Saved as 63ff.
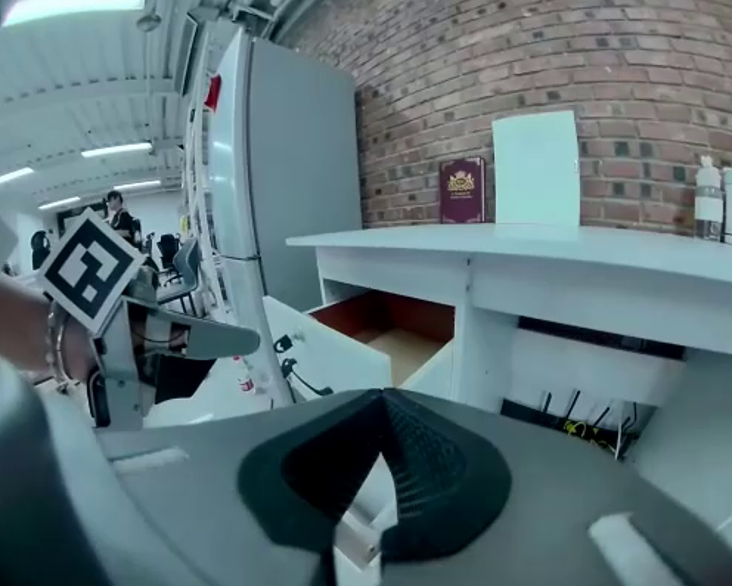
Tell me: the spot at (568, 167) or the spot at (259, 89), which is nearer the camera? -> The spot at (568, 167)
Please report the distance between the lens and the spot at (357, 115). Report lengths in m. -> About 0.894 meters
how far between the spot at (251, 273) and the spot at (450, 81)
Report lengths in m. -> About 0.960 meters
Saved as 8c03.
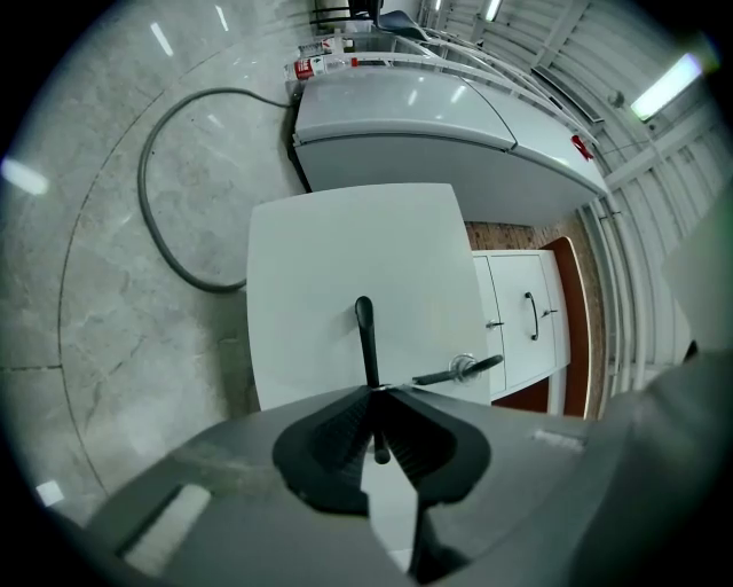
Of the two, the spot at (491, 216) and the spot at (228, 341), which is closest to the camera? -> The spot at (228, 341)
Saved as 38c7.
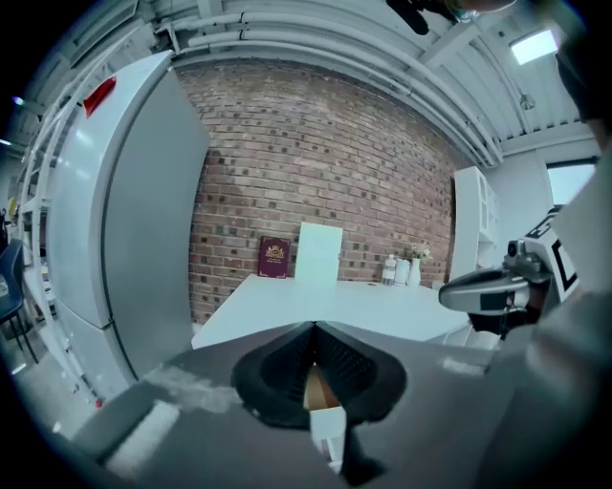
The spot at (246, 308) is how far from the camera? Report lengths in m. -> About 0.392 meters
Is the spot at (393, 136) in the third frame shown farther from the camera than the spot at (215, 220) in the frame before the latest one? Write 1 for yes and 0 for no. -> 1
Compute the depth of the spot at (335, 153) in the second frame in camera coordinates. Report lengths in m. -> About 0.395 meters
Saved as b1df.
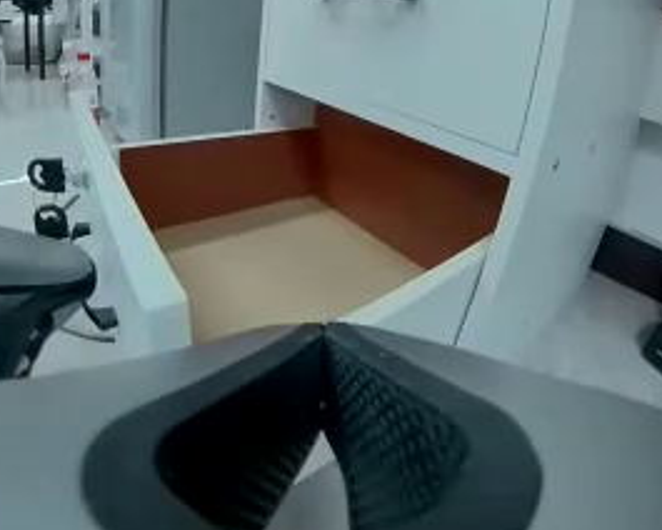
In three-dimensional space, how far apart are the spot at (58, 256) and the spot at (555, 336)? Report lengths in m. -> About 0.539 meters
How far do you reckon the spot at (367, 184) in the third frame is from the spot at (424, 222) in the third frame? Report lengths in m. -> About 0.607 meters
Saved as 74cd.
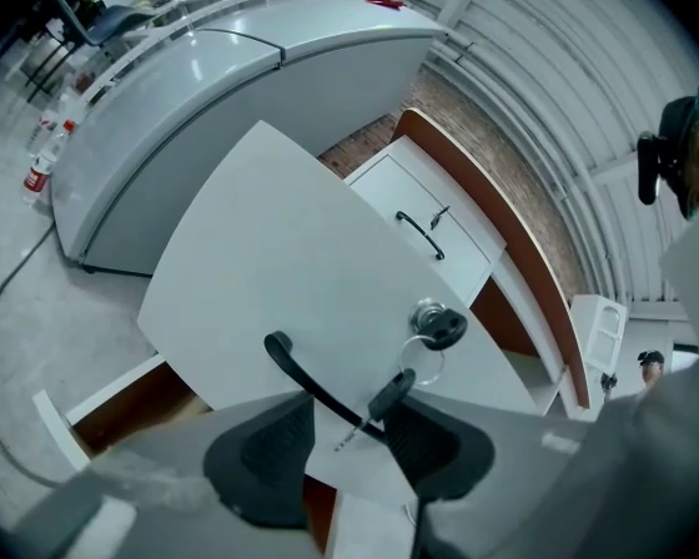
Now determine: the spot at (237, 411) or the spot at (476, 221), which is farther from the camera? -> The spot at (476, 221)
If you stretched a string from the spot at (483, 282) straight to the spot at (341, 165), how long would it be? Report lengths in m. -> About 0.849 meters
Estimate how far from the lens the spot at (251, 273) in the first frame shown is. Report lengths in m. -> About 0.689 meters
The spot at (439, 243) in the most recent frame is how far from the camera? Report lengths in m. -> About 0.322 meters
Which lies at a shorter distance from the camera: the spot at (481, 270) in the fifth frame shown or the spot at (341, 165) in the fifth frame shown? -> The spot at (481, 270) in the fifth frame shown
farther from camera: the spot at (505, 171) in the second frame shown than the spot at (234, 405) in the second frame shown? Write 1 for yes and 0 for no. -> 1
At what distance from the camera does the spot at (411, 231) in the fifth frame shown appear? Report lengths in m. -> About 0.316 meters
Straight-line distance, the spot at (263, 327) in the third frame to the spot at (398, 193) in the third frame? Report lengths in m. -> About 1.135 meters
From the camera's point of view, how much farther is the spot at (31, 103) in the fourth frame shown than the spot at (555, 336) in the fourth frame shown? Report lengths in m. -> About 0.545 meters
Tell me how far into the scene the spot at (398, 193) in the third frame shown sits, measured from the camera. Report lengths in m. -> About 0.923 meters
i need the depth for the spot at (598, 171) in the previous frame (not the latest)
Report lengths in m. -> About 0.318 meters
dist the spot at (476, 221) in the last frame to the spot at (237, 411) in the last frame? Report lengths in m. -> About 0.449 meters
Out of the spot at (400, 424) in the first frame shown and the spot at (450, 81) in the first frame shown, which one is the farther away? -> The spot at (450, 81) in the first frame shown
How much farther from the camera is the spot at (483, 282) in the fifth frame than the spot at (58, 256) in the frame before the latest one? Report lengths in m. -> 0.136 meters
